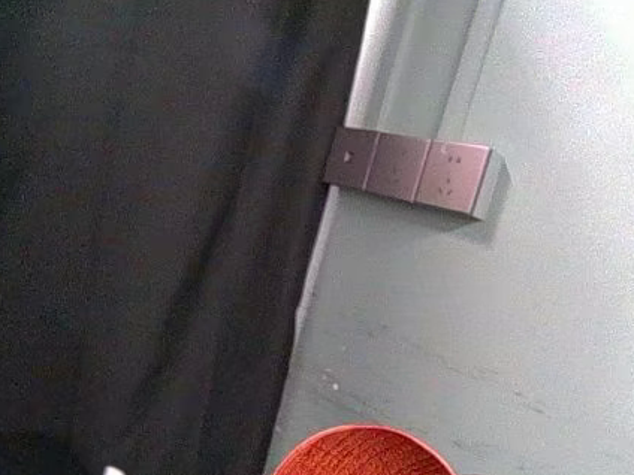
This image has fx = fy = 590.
The surface at [408, 182] or the surface at [624, 69], which one's closer?
Answer:
surface at [624, 69]
The surface at [316, 85] or the surface at [35, 277], which one's closer?
Answer:
surface at [35, 277]
Tell me the distance from the viewpoint to the surface at [542, 311]. (Unit: millimeters) No need to be exact. Just the number.
Answer:
693
What's the distance between the surface at [624, 69] and the surface at [232, 165] (millimeters)? No need to be exact. Just the number.
Answer:
508
What's the range from the camera to the surface at [232, 165] (millimeters)? No need to be exact. Just the number.
Answer:
857
Give the depth of the surface at [81, 235] relative to the camera. (Unit: millimeters) No need to be exact. Just the number.
Answer:
772
If you stretched a string from the surface at [542, 311] straight to the surface at [316, 85], how long would it be (millimeters)? No need to be exact. Just the number.
Answer:
449
How far would I have to move to get from the surface at [35, 277] to the surface at [408, 182] in a straight line (millimeters)? No need to be exact. Just the number.
Answer:
505
